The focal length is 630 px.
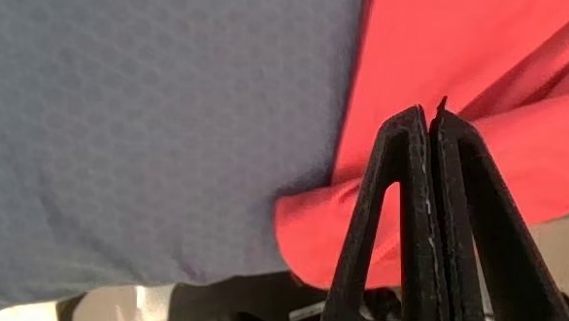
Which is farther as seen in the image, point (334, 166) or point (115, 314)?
point (115, 314)

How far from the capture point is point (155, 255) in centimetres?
27.2

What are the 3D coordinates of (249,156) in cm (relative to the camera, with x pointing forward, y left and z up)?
(25.5, 1.4, 0.2)

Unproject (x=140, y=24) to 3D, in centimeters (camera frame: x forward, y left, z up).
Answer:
(22.6, 4.9, 4.7)

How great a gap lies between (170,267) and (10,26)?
4.64 inches

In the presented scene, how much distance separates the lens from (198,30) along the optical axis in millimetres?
231

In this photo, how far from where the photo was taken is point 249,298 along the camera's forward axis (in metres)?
0.649

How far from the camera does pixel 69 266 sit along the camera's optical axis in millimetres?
263

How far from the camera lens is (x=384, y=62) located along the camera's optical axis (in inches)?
9.73

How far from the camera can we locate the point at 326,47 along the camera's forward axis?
0.805ft

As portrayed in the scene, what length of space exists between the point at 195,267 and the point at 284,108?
8.6 centimetres

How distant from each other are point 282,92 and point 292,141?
0.021 m

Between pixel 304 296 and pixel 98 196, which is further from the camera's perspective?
pixel 304 296

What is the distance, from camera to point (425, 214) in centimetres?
9.7

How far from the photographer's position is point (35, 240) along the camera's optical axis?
9.76 inches

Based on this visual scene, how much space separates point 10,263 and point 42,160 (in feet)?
0.156

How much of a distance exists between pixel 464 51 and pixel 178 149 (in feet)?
0.394

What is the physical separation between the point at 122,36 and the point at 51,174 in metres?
0.055

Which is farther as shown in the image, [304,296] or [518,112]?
[304,296]

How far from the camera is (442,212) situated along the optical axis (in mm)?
98

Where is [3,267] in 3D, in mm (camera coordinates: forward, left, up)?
(254, 105, -40)
